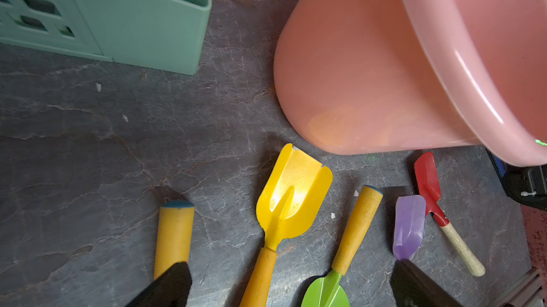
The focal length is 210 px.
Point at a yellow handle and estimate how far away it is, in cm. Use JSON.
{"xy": [370, 197], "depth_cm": 25.4}
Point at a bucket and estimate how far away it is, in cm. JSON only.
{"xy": [447, 71], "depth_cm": 8.2}
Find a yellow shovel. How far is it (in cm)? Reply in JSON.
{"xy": [294, 192], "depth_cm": 23.5}
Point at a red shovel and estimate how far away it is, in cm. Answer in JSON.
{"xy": [426, 174], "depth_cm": 36.0}
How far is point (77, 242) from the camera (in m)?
0.153
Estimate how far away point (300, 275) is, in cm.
23.4
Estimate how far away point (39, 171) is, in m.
0.148
